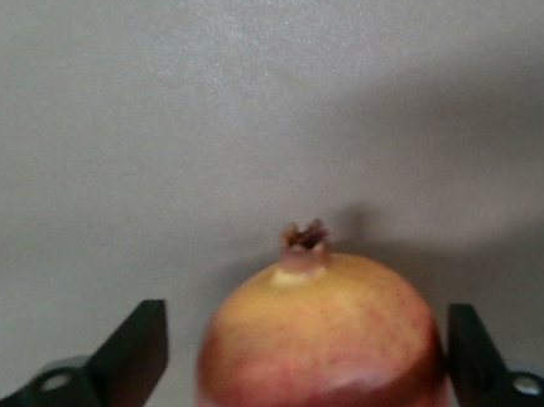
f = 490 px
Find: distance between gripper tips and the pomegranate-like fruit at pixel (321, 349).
Roughly 4 centimetres.
